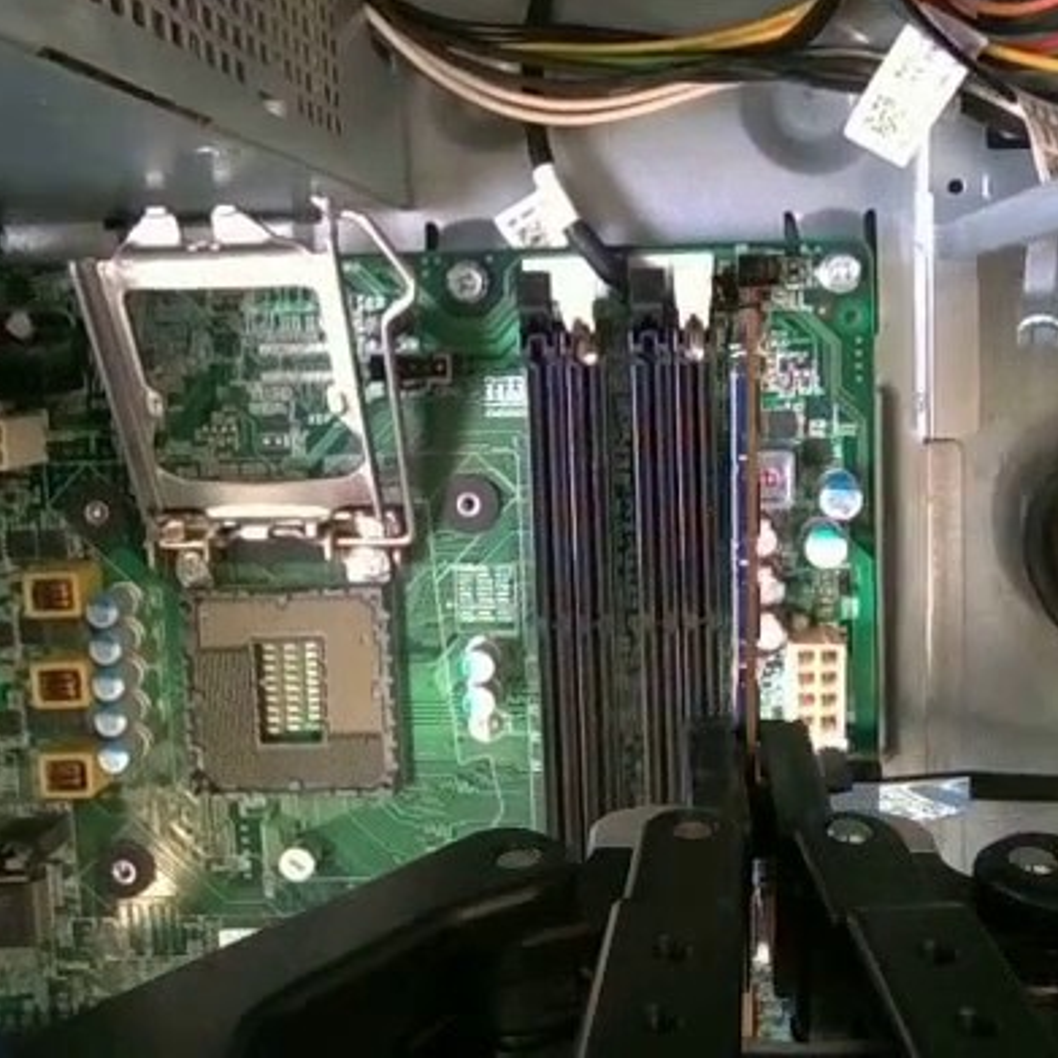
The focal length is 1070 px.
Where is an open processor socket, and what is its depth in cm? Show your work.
Pixel: (290, 694)
Opposite edges: (289, 596), (296, 790)
Apparent span = √((296 − 289)² + (790 − 596)²) = 194 px
Actual span ≈ 4.0 cm
Depth = focal length × actual span / apparent span = 1070 × 4.0 / 194 = 22.1 cm
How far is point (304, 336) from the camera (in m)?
0.21
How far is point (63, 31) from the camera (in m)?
0.10
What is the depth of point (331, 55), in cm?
17.3
